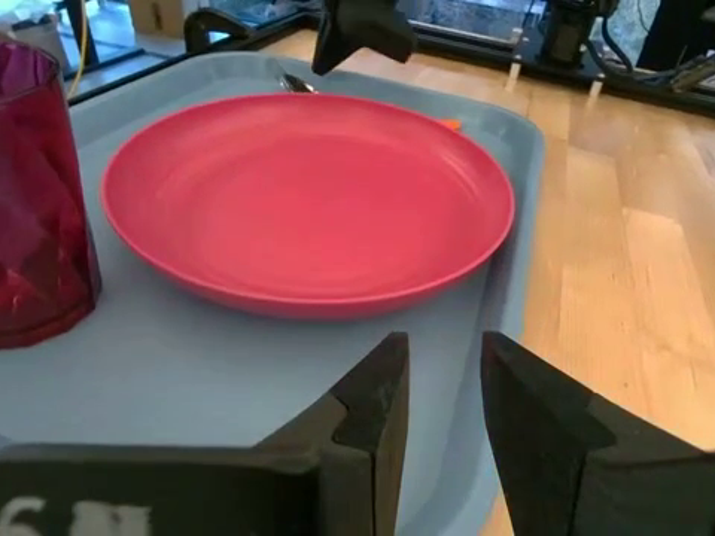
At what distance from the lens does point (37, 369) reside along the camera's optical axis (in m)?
0.224

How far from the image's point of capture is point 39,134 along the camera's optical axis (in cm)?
19.2

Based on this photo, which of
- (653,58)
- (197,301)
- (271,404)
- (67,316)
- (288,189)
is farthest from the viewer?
(653,58)

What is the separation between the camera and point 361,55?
624 millimetres

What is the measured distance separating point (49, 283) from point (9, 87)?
89mm

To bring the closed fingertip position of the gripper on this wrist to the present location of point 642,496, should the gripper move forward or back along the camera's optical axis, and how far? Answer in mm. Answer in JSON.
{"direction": "back", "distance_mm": 64}

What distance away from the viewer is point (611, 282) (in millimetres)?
307

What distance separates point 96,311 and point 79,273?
0.080ft

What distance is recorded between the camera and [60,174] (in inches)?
8.25

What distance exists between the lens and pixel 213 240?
293 mm

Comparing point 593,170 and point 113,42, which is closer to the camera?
point 593,170

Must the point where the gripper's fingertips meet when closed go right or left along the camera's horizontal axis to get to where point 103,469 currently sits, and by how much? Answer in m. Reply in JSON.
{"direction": "left", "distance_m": 0.038}

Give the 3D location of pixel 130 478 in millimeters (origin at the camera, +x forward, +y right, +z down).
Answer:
(37, -17, 16)

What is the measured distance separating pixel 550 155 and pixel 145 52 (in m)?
3.040

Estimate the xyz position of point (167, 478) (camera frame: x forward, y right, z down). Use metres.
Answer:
(0.036, -0.014, 0.015)

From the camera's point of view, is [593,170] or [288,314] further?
[593,170]

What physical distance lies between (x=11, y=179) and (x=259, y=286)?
0.383ft

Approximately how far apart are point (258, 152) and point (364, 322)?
0.588 feet

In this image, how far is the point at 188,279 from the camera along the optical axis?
220 millimetres

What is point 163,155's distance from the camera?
0.328m

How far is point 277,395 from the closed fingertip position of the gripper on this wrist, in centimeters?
13.2

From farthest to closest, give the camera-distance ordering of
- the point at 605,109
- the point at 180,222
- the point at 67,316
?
the point at 605,109 > the point at 180,222 > the point at 67,316

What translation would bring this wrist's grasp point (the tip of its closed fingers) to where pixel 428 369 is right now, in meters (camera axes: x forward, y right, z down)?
(0.131, 0.016, 0.031)

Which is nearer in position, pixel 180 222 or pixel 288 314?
pixel 288 314

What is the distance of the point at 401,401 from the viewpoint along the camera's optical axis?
0.081 m

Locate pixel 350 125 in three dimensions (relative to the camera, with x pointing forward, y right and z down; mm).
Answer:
(400, -5, -117)

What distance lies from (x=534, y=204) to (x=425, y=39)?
422mm
